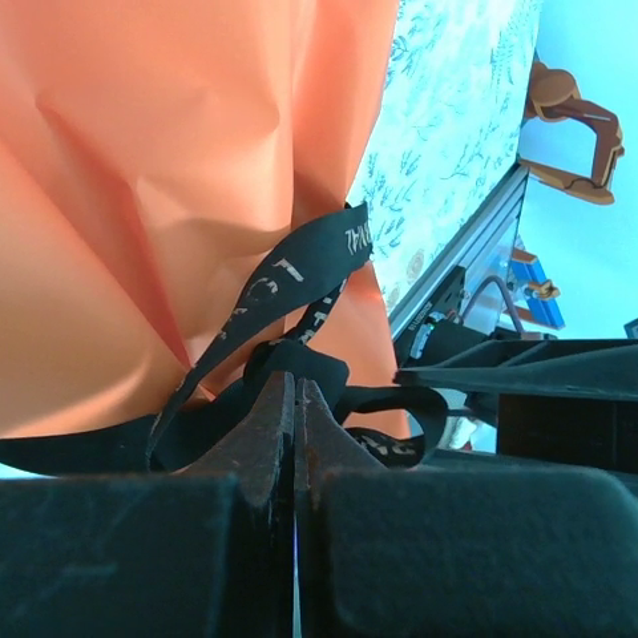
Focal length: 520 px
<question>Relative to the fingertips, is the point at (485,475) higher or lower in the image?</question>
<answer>Lower.</answer>
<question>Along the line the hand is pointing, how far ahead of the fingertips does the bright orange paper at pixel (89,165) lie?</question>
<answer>Roughly 41 millimeters.</answer>
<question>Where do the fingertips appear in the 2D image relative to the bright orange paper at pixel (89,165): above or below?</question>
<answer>Below.</answer>
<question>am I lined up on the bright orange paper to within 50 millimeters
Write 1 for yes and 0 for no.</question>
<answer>0</answer>
